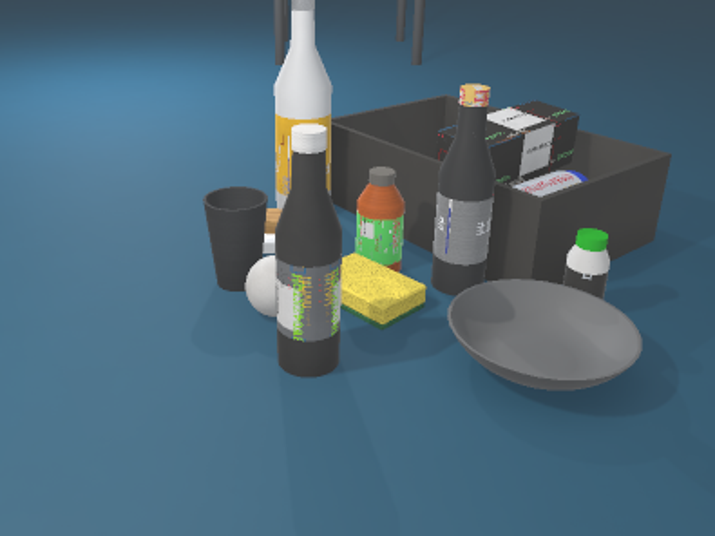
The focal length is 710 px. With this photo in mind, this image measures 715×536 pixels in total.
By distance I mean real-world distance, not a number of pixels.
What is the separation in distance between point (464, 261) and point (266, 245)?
249 millimetres

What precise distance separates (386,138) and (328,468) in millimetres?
641

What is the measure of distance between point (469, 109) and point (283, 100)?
0.276 meters

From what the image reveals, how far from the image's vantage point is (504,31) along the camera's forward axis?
8.153 ft

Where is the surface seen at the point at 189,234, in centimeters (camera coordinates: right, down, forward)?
(-22.5, -4.5, 93.5)

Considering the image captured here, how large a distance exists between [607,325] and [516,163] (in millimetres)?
260

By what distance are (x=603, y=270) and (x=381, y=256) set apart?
9.44 inches

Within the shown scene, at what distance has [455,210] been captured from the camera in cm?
76.9

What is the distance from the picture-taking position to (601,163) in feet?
3.199

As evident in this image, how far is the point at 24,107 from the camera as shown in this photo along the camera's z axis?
58.17 inches

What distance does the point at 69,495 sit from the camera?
0.531 metres

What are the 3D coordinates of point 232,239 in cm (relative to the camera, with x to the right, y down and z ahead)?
(-13.6, -3.1, 76.7)

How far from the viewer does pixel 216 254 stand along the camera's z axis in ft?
2.582

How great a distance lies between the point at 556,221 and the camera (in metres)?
0.789

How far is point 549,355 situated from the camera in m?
0.711

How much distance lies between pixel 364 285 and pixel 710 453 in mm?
345

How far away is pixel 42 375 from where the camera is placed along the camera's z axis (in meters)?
0.655

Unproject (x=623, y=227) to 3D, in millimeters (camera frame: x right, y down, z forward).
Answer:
(324, -51, 894)
